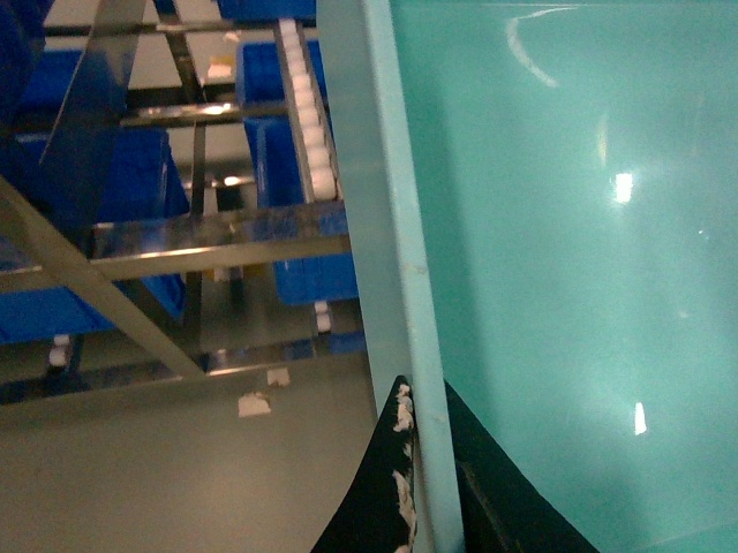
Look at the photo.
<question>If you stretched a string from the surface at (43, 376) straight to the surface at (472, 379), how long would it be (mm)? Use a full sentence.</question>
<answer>A straight line from the surface at (43, 376) to the surface at (472, 379) would be 794 millimeters long.</answer>
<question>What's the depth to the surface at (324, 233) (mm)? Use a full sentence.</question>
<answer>The camera is separated from the surface at (324, 233) by 414 millimeters.</answer>
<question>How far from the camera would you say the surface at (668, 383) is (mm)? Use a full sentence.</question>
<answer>The distance between the lens and the surface at (668, 383) is 181 millimeters.</answer>
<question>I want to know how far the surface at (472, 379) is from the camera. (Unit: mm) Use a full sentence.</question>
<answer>From where the picture was taken, the surface at (472, 379) is about 169 millimeters away.</answer>
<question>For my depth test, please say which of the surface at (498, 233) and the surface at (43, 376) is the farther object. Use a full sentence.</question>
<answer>Measured from the camera, the farther of the surface at (498, 233) and the surface at (43, 376) is the surface at (43, 376).</answer>
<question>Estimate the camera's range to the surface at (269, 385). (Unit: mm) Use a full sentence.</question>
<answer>The camera depth at the surface at (269, 385) is 960 millimeters.</answer>
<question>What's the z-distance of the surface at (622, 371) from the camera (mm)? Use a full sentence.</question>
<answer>The depth of the surface at (622, 371) is 178 millimeters.</answer>
